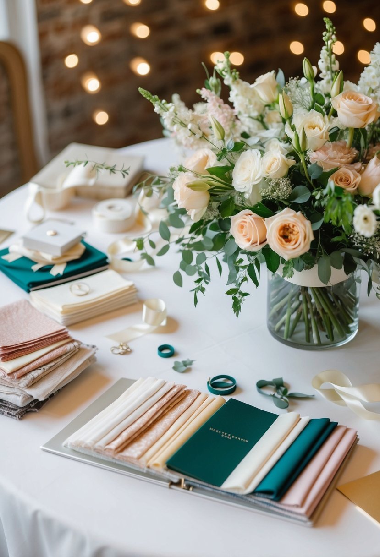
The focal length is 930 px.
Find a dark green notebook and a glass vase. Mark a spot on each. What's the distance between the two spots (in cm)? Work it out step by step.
Dark green notebook: pixel (222, 443), depth ≈ 128.9 cm
Glass vase: pixel (312, 309), depth ≈ 148.4 cm
Offset across the image ≈ 23.3 cm
Depth offset = 148.4 − 128.9 = 19.5 cm
Total distance = √(offset across the image² + depth offset²) = √(23.3² + 19.5²) = 30.4 cm
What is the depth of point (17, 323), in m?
1.508
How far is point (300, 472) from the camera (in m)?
1.246
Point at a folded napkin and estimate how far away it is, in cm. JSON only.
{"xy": [87, 303], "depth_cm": 160.8}
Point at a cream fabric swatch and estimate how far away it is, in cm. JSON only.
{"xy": [120, 412], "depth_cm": 133.6}
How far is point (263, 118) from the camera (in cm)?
163.4
